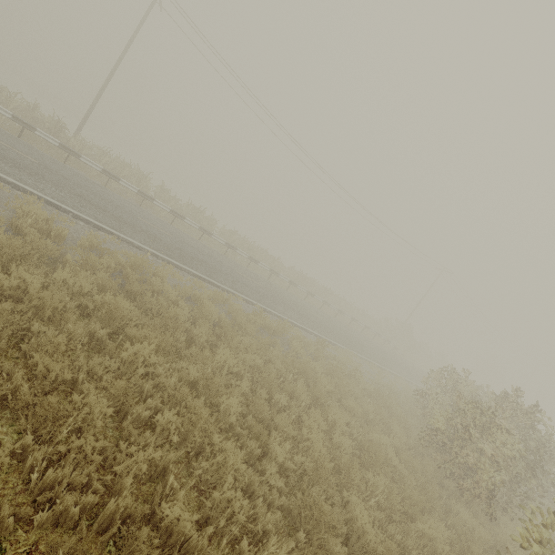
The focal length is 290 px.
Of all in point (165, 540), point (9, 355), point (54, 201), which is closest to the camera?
point (165, 540)

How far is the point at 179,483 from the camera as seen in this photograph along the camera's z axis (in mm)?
3932

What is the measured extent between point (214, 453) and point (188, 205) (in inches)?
767

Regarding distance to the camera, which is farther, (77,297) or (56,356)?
(77,297)

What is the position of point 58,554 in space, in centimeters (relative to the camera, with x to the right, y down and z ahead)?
(-188, 238, 249)

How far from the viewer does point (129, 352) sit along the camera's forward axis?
475cm

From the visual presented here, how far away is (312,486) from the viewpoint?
5.26 metres

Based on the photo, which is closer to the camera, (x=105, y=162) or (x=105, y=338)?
(x=105, y=338)

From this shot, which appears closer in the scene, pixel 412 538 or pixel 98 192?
pixel 412 538

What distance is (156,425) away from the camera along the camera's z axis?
410cm

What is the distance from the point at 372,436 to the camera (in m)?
8.18

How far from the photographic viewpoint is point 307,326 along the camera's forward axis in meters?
15.8

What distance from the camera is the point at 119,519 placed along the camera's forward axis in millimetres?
3080

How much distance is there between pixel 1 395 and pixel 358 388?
1000cm

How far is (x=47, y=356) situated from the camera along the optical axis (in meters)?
3.96

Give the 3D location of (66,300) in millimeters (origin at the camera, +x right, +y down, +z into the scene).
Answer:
(-3965, 440, 5440)

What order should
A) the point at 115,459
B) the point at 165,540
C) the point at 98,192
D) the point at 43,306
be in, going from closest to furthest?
the point at 165,540
the point at 115,459
the point at 43,306
the point at 98,192

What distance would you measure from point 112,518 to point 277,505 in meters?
2.50

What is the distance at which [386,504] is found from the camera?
5651 mm
